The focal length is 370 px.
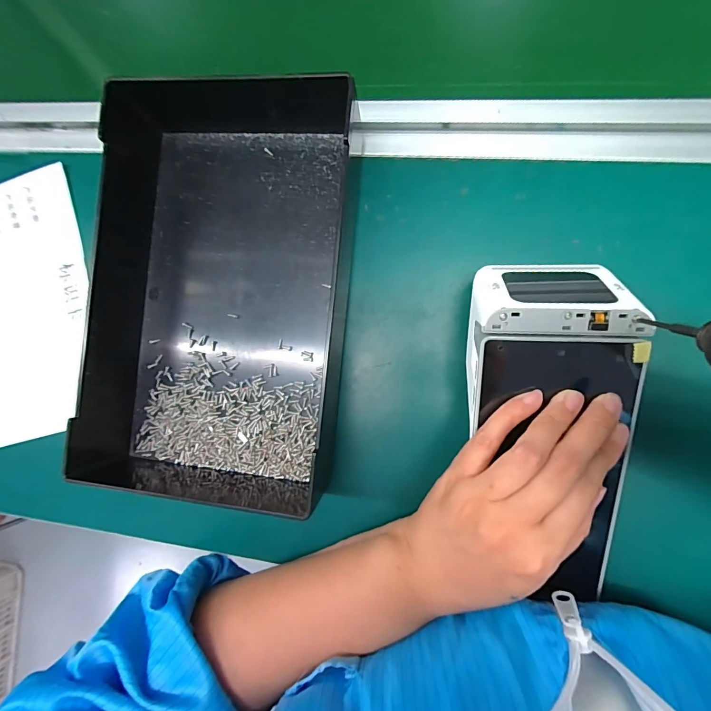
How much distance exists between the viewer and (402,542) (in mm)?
215

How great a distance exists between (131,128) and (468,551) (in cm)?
33.4

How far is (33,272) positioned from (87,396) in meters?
0.319

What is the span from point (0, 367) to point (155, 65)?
1154mm

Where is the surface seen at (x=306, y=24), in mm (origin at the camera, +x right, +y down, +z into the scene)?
(-194, -1306, 1464)

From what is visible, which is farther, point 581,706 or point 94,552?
point 94,552

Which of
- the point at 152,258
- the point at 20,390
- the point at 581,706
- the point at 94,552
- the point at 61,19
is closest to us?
the point at 581,706

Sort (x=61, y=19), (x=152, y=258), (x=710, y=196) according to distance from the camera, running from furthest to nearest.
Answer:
1. (x=61, y=19)
2. (x=152, y=258)
3. (x=710, y=196)

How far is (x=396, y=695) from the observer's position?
0.174m

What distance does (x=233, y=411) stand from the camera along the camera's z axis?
267 millimetres

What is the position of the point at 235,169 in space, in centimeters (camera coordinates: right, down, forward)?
(-8.9, -13.7, 27.4)

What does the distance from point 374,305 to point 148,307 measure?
0.174 meters

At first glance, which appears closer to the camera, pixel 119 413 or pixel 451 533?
pixel 451 533

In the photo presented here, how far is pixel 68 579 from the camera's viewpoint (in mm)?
1206

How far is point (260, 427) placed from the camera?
10.39 inches

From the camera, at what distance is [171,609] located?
0.215m

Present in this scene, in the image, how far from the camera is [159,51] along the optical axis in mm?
1123

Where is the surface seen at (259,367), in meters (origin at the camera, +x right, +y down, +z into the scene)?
(-0.069, 0.009, 0.265)

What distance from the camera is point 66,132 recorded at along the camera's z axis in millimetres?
321

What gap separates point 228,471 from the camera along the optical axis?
266 mm

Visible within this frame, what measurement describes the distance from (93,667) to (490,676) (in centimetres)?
21.0

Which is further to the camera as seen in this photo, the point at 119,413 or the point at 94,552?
the point at 94,552

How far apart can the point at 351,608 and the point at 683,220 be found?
1.009 ft
